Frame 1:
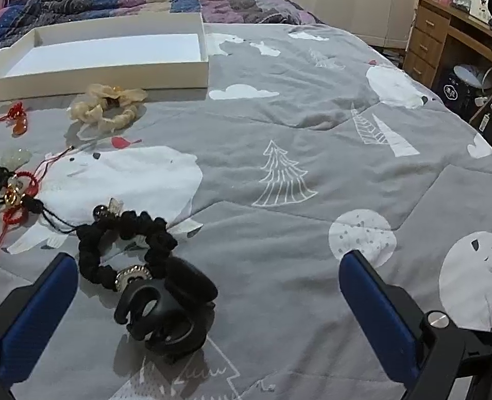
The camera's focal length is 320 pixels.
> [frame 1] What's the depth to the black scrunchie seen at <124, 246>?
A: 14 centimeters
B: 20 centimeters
B: 20 centimeters
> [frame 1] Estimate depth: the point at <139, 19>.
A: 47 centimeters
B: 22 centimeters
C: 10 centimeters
A: 47 centimeters
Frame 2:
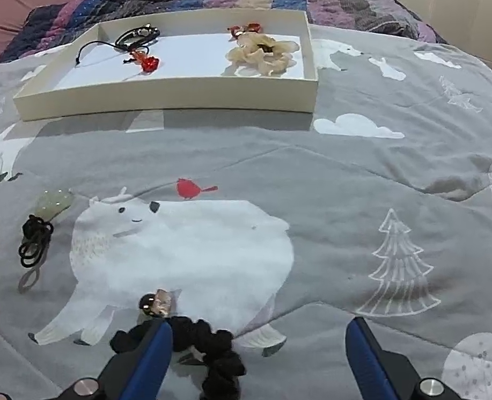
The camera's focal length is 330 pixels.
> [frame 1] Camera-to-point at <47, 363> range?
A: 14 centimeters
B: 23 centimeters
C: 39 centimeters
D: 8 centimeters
A: 14 centimeters
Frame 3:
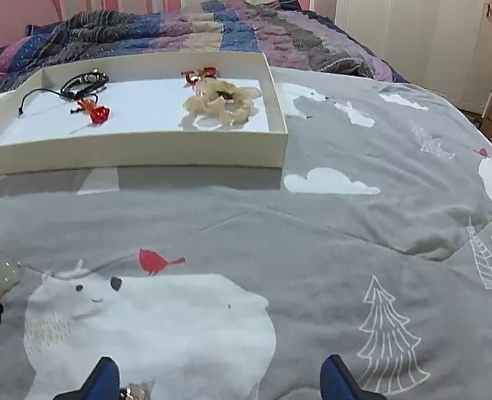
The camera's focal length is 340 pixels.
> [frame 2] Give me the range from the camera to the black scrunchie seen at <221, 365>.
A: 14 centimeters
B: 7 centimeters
A: 14 centimeters
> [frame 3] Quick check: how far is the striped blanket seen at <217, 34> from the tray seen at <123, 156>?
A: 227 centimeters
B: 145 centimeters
B: 145 centimeters
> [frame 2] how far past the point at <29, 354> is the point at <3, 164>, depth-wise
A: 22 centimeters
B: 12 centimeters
B: 12 centimeters
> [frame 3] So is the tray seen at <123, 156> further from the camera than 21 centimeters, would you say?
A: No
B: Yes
B: Yes
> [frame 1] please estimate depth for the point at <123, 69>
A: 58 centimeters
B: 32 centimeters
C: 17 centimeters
B: 32 centimeters
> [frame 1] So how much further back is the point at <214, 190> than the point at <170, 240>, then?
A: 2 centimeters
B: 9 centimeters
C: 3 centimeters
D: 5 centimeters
D: 5 centimeters
